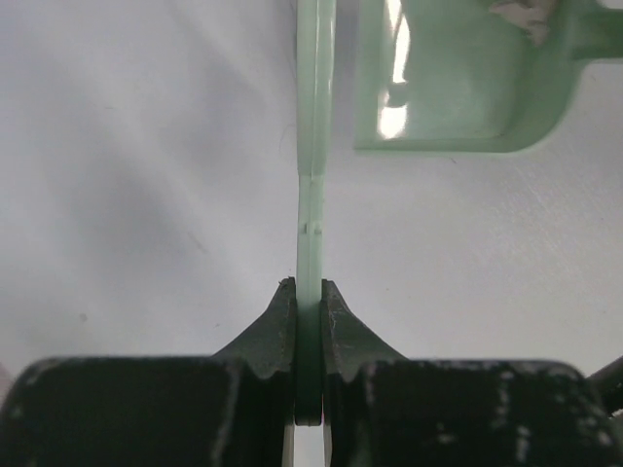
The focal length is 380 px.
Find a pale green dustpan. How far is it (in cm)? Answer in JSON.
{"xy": [453, 78], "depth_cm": 31.2}
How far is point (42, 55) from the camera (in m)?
0.339
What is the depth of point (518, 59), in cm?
29.9
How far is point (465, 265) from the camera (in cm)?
33.8
